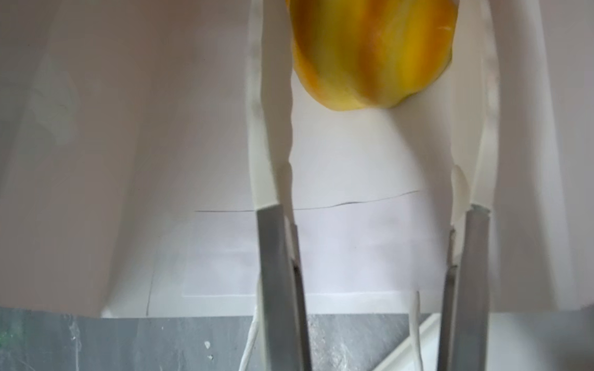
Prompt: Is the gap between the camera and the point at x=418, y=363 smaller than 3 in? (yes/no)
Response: No.

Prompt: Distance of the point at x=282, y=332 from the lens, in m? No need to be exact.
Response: 0.08 m.

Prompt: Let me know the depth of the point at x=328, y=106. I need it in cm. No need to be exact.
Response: 16 cm.

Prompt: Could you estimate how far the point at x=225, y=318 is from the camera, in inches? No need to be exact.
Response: 9 in.

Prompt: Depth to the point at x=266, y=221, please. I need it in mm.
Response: 94 mm.

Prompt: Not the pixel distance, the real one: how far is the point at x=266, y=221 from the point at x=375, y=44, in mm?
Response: 90 mm.

